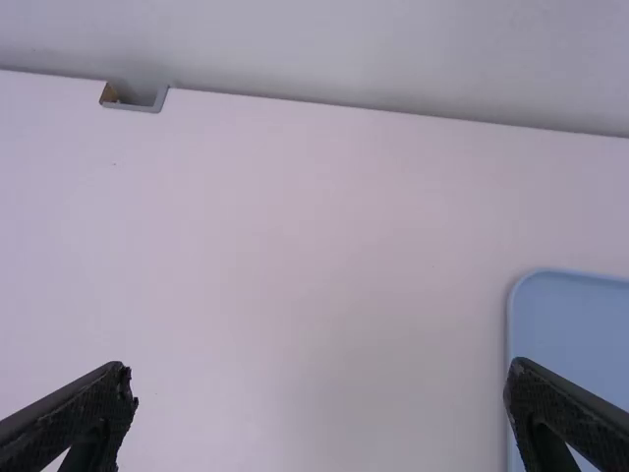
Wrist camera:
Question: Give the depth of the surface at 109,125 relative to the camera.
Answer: 14.5 in

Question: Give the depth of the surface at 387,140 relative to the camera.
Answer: 14.0 in

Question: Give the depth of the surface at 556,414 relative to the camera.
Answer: 2.9 in

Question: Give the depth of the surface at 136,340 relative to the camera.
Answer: 11.8 in

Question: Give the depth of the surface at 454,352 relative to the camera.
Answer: 11.4 in

